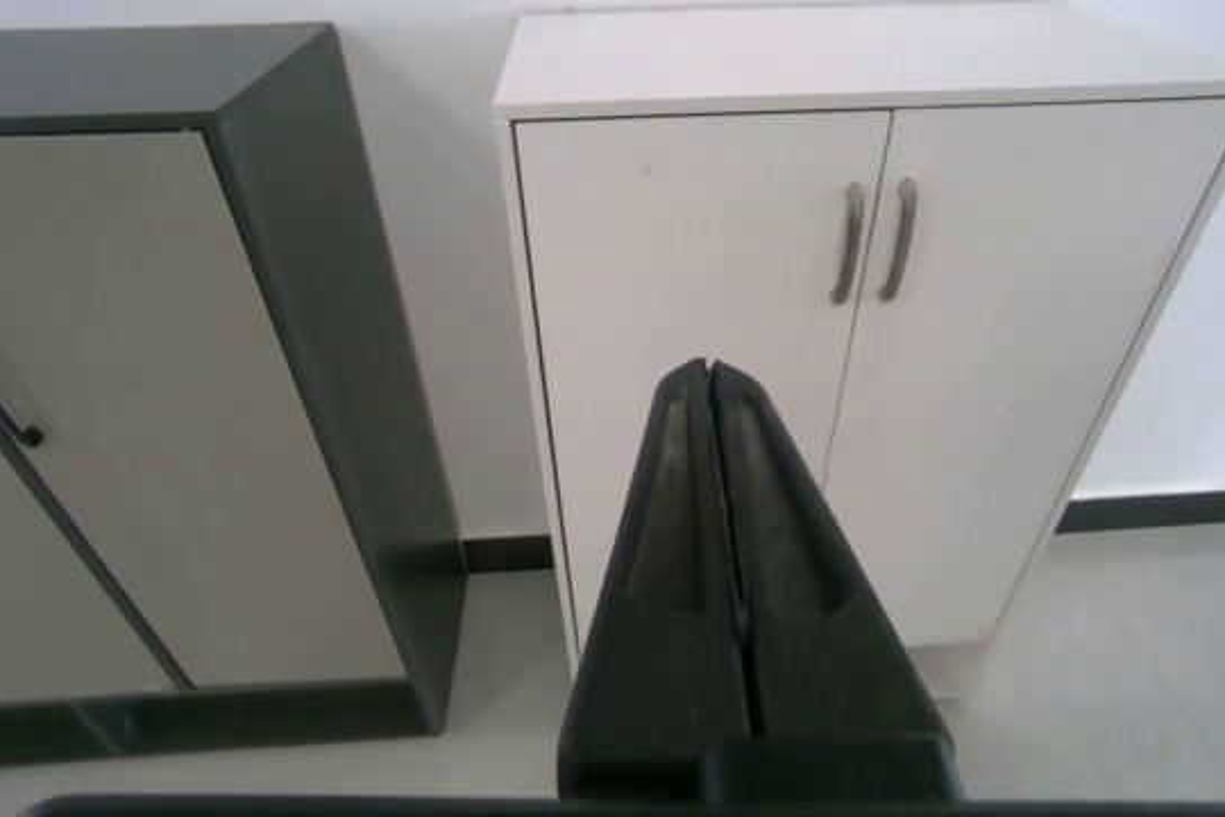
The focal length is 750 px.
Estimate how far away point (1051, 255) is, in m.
0.575
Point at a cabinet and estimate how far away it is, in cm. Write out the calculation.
Pixel: (879, 341)
Edges: (526, 333), (1155, 321)
Size in pixels = √((1155 - 526)² + (333 - 321)²) = 629 px
Real size ≈ 51.6 cm
Depth = focal length · real size / size in pixels = 750 · 51.6 / 629 = 61.5 cm
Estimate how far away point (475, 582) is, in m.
1.162
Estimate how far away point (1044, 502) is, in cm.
76.5
